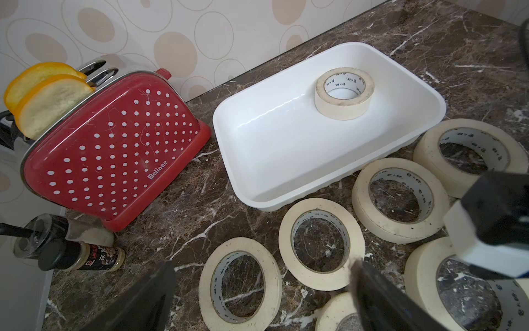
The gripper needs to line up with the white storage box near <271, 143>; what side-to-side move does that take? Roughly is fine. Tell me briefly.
I'd say 2 cm right.
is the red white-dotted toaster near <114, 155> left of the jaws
Yes.
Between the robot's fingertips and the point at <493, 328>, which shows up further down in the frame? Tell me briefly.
The point at <493, 328> is further down in the frame.
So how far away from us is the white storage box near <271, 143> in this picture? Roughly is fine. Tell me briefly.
Maybe 40 cm.
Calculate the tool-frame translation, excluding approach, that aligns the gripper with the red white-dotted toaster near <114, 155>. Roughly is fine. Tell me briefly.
You'd move 24 cm left and 3 cm down.
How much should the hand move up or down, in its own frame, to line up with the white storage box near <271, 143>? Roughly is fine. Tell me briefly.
The gripper should go 5 cm down.
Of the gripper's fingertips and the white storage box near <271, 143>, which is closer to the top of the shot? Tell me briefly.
The white storage box near <271, 143> is nearer the top of the shot than the gripper's fingertips.
